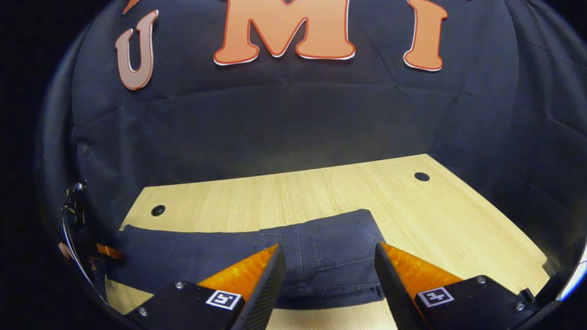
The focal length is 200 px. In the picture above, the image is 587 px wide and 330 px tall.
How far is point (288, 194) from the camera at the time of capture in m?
0.58

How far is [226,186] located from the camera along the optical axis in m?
0.64

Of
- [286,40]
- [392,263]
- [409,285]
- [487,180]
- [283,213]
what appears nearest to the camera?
[409,285]

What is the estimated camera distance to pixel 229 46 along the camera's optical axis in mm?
400

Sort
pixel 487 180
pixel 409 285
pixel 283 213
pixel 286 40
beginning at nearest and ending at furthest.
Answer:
pixel 409 285, pixel 286 40, pixel 283 213, pixel 487 180

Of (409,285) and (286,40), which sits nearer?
(409,285)

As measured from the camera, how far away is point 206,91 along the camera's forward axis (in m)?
0.47

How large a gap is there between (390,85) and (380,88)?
3.5 centimetres

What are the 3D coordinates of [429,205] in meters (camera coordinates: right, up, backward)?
(0.377, -0.133, -0.457)

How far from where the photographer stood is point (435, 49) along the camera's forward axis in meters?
0.39

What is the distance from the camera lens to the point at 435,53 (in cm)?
40.2

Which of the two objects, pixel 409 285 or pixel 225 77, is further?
pixel 225 77

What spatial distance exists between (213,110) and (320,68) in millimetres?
315

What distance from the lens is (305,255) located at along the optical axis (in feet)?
1.14

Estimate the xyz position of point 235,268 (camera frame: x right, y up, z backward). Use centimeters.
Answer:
(-4.1, -7.6, -11.2)

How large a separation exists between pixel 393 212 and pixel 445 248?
0.602ft

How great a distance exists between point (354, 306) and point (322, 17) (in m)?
0.71

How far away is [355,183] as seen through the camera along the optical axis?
59.4 centimetres

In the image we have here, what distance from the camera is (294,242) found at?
0.38 metres

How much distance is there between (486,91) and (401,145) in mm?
481

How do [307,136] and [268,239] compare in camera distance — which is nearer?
[268,239]

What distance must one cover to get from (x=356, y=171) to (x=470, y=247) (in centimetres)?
45.2

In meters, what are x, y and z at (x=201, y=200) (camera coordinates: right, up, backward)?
(-0.295, -0.126, -0.582)
